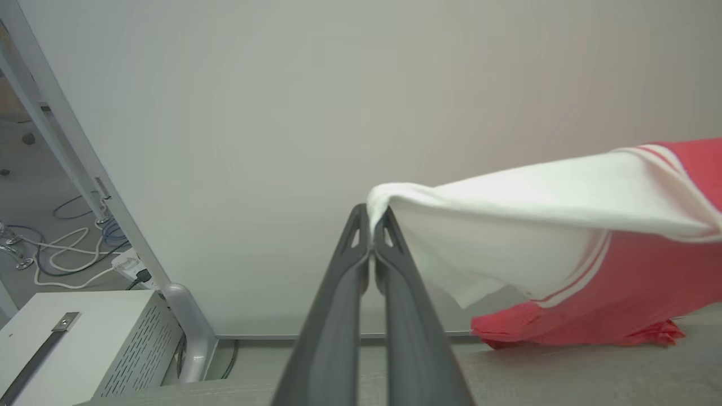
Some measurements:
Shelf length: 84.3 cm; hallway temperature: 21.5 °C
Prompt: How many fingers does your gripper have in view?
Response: Two fingers

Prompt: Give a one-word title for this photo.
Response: Cloth

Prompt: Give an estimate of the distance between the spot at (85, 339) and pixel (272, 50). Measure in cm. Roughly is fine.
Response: Around 58 centimetres

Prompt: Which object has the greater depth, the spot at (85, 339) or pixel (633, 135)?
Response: The spot at (85, 339)

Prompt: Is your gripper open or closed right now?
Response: It is closed, with its tips pinching a piece of cloth.

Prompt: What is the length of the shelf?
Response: The shelf is 84.3 cm long.

